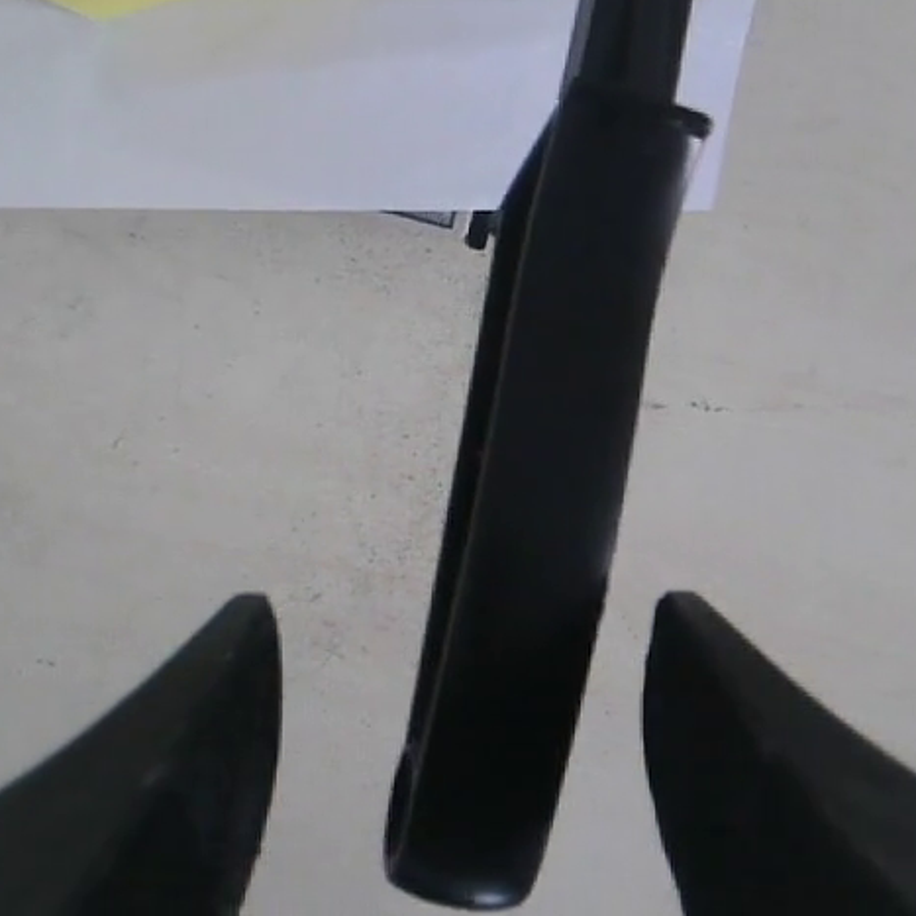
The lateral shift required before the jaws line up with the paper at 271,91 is 4.6 centimeters to the left.
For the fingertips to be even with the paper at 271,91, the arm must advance 14.2 centimeters.
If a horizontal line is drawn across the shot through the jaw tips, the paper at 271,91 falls above it.
